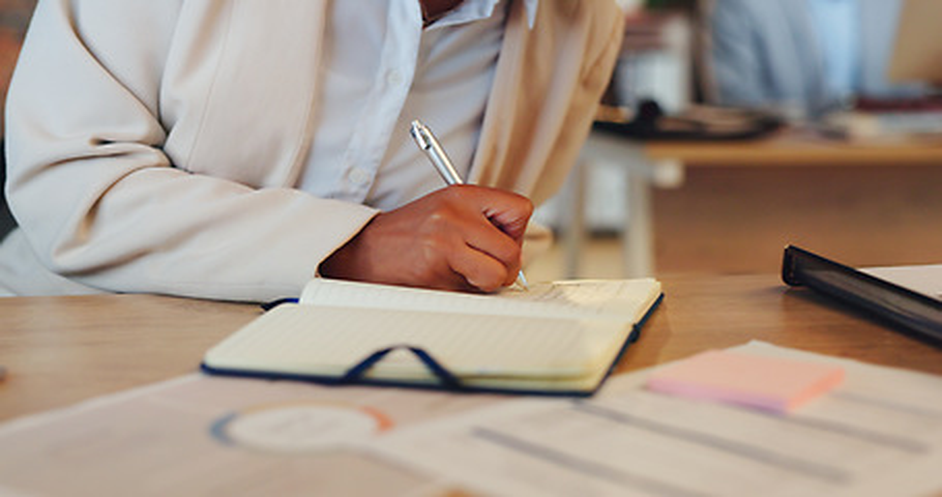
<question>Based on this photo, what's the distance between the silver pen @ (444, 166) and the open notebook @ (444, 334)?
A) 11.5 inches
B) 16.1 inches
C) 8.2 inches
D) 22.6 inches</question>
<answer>A) 11.5 inches</answer>
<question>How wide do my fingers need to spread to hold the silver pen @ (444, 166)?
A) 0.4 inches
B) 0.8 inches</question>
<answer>A) 0.4 inches</answer>
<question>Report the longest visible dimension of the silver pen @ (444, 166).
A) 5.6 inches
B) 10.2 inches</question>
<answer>A) 5.6 inches</answer>
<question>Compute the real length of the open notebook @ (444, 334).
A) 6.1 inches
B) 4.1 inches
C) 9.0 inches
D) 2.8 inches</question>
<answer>C) 9.0 inches</answer>
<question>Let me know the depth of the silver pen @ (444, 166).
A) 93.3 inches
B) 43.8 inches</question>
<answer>B) 43.8 inches</answer>
